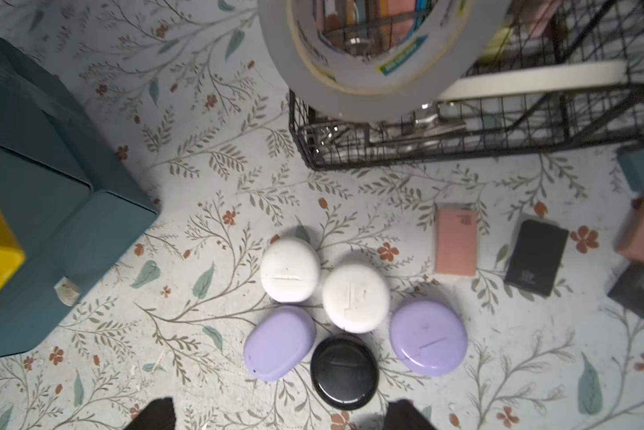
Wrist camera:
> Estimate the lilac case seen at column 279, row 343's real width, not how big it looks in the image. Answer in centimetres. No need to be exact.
roughly 4 cm
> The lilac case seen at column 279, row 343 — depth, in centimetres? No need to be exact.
roughly 22 cm
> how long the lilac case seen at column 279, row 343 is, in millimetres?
roughly 59 mm
